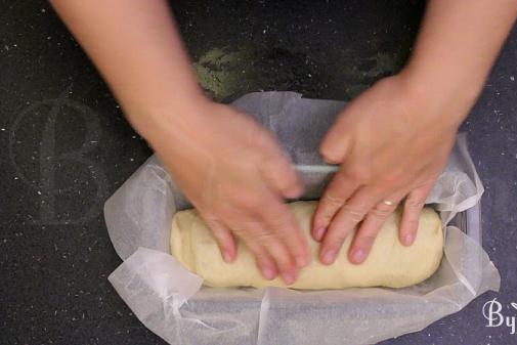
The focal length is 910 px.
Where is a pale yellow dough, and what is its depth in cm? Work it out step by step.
Pixel: (316, 273)
Opposite edges: (171, 251), (439, 257)
Size in pixels = sqrt((439 - 171)**2 + (257 - 251)**2) = 268 px
Actual size ~ 23.5 cm
Distance = focal length * actual size / size in pixels = 910 * 23.5 / 268 = 79.8 cm
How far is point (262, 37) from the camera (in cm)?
84.0
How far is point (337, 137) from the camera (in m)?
0.720
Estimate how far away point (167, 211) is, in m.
0.793
